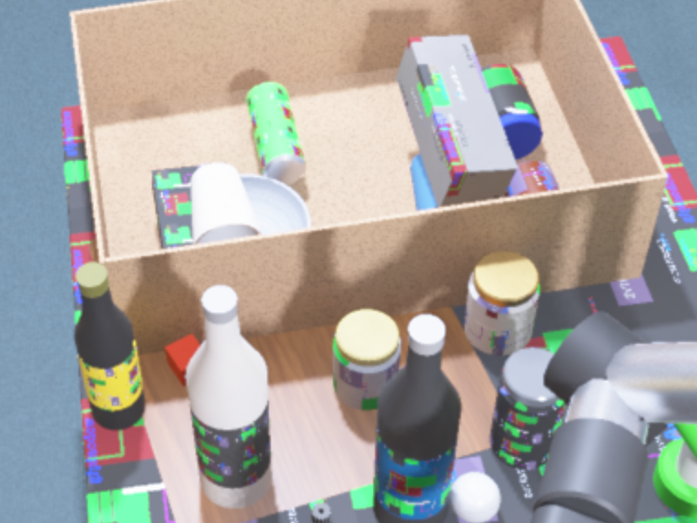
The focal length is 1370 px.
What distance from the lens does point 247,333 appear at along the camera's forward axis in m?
1.54

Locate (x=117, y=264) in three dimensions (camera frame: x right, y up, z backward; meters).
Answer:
(-0.237, -0.003, -1.397)

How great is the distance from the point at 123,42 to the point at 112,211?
0.21 m

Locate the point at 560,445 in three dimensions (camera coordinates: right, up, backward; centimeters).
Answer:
(16.3, -14.2, -109.3)

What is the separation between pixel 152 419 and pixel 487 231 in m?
0.41

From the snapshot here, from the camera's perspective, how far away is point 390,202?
1.67m

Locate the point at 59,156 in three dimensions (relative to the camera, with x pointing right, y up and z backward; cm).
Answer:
(-55.3, 20.1, -258.5)

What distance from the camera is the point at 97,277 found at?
1300mm

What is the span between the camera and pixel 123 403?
142.6 cm

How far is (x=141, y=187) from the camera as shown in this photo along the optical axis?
168.0cm

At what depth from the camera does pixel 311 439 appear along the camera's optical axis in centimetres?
146.1

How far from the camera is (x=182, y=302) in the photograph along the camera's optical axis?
57.80 inches

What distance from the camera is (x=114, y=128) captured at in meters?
1.74

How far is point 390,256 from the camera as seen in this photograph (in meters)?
1.48

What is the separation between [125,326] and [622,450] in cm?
52.1
